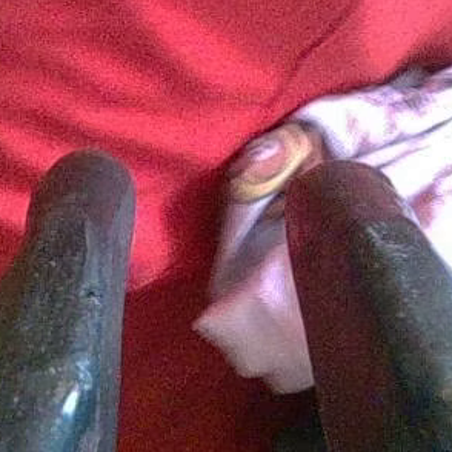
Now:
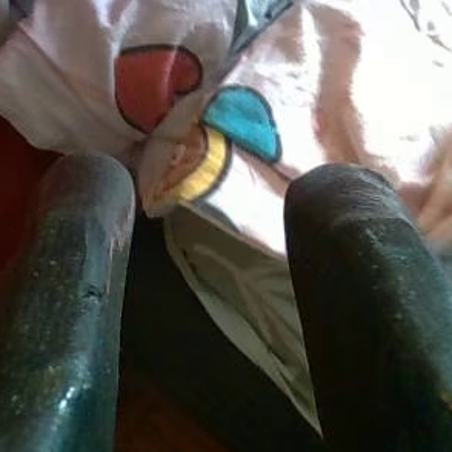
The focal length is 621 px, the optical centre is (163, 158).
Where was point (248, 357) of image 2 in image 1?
out of view
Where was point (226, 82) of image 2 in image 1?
hidden
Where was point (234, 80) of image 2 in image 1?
hidden
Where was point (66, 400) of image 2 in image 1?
on the gripper
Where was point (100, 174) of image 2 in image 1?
on the gripper
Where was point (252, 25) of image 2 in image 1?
out of view
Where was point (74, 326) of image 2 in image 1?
on the gripper
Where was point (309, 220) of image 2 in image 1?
on the gripper
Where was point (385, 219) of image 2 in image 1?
on the gripper
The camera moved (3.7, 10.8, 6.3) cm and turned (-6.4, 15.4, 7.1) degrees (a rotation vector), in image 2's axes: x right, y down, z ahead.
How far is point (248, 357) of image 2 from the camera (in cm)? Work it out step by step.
In image 1: out of view, so can't triangulate
Depth: about 46.3 cm
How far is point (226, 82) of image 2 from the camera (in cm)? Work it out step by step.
In image 1: hidden, so can't triangulate
Depth: about 34.2 cm
